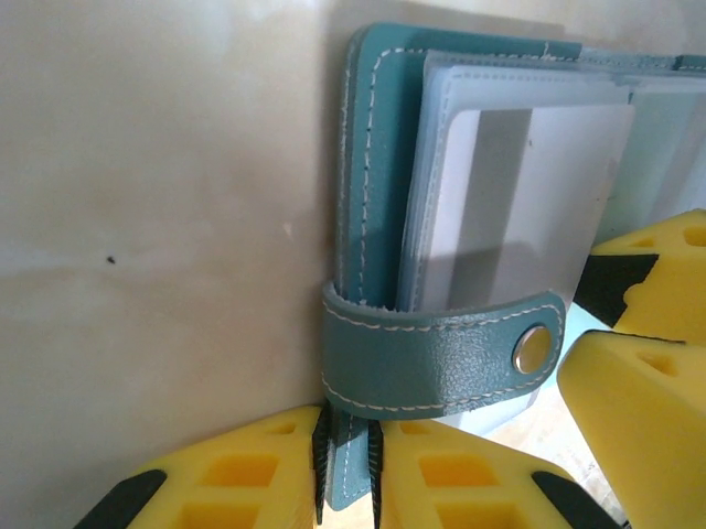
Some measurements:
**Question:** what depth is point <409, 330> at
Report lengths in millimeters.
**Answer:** 70 millimeters

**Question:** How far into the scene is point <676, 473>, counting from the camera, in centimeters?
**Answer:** 6.8 centimeters

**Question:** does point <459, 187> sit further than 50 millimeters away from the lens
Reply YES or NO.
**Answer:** YES

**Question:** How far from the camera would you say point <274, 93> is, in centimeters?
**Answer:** 6.1 centimeters

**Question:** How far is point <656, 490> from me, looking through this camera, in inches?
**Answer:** 2.8 inches

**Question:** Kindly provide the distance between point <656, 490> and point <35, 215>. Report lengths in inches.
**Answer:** 3.9 inches

